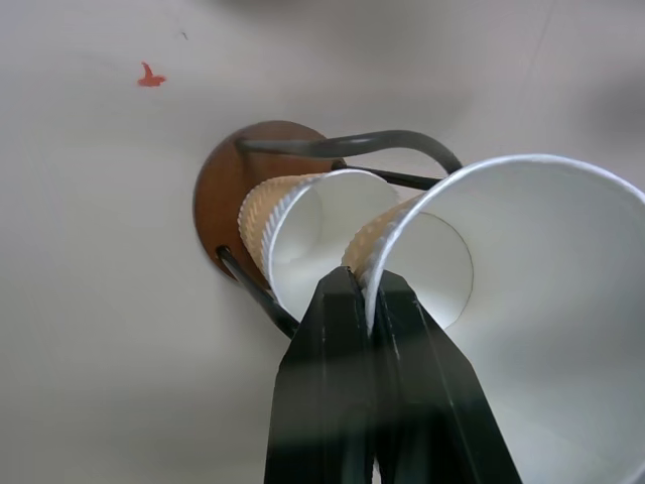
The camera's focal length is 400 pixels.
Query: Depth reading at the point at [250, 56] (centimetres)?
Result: 24.2
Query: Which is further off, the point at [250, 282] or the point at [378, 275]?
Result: point at [250, 282]
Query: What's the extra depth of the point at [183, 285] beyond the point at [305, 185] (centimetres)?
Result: 7.1
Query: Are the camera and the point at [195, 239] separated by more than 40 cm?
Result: no
